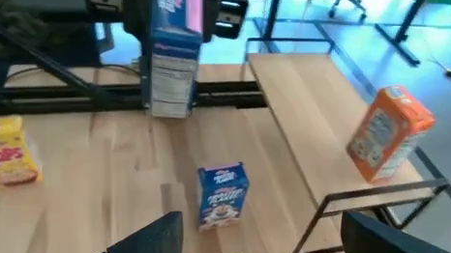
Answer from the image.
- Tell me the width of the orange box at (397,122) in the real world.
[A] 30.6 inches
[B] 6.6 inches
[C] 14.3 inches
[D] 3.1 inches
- D
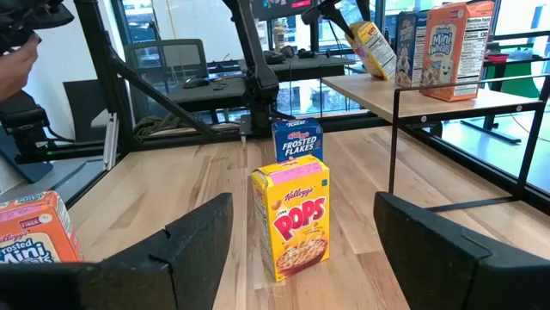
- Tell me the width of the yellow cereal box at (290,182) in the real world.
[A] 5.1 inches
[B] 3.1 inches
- B
